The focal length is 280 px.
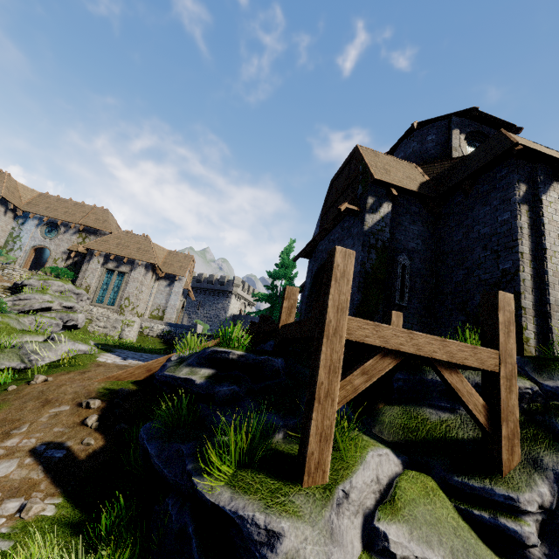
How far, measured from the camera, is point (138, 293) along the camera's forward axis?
27.4 meters

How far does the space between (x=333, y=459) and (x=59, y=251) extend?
115 ft

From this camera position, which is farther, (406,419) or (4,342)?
(4,342)

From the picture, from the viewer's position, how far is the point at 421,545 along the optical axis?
335 centimetres

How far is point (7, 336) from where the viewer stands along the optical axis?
10625 millimetres

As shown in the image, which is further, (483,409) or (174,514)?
(483,409)

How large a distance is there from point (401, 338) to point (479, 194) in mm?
7665

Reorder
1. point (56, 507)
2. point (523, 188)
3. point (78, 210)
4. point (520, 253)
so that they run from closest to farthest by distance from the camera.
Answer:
point (56, 507)
point (520, 253)
point (523, 188)
point (78, 210)

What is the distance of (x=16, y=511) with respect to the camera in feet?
14.7

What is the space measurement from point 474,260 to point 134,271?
91.2ft

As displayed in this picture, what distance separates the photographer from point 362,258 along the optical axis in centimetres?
948

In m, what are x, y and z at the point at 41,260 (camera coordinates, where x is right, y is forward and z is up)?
(-28.74, 33.75, 2.27)

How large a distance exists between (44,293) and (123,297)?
7.28 meters

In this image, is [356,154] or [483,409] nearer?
[483,409]

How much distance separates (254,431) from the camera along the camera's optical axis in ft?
13.8

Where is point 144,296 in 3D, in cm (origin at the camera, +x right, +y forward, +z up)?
(-1370, 2838, -173)

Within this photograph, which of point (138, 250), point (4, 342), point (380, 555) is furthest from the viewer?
point (138, 250)

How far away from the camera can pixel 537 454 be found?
416 centimetres

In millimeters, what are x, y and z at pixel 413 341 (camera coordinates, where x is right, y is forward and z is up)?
(2031, 4234, -933)

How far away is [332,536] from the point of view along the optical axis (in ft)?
10.2

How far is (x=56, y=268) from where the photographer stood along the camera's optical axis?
1030 inches

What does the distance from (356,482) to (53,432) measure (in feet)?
21.4

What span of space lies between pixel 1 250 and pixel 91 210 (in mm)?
8911
